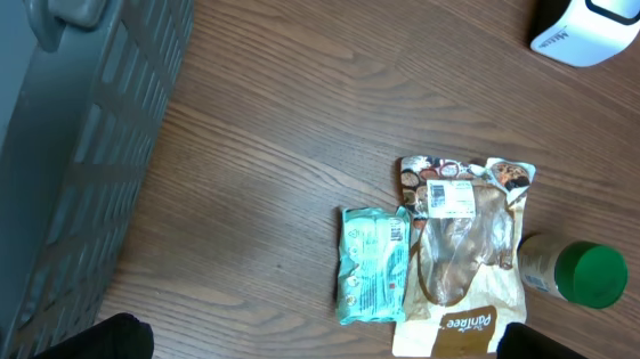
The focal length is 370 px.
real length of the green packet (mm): 115
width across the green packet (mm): 69
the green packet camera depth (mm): 381
